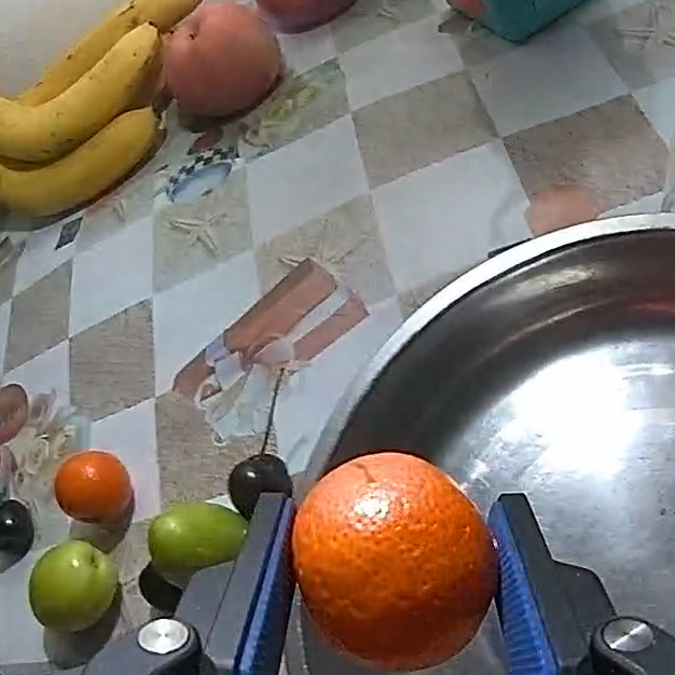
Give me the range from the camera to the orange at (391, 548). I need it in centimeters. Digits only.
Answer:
10.1
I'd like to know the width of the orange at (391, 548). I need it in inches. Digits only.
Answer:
1.3
